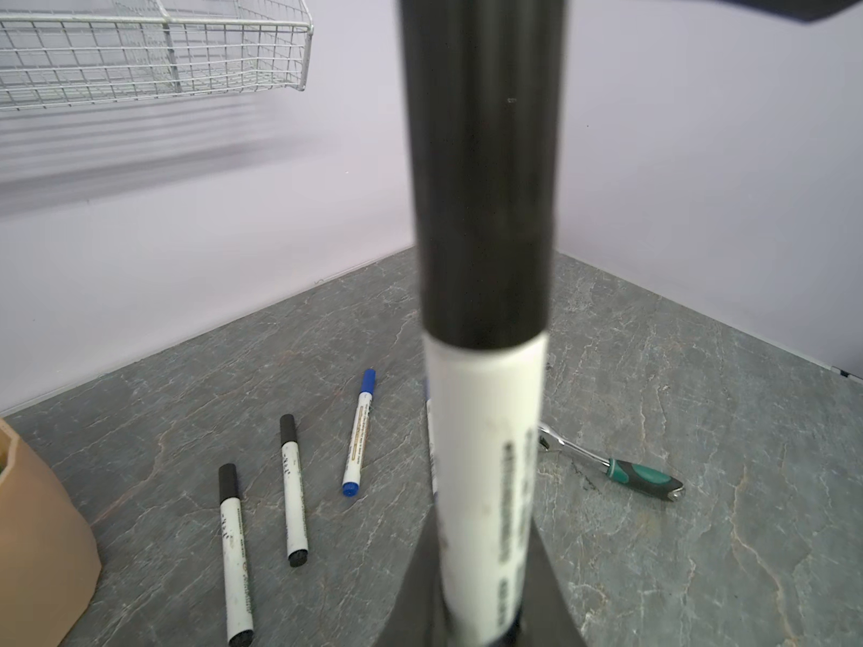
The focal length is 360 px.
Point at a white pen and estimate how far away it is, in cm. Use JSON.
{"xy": [297, 546], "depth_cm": 27.5}
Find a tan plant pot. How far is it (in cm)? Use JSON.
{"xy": [38, 564], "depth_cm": 21.2}
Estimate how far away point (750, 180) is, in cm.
51.0
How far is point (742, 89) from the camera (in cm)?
48.2
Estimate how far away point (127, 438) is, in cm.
35.4
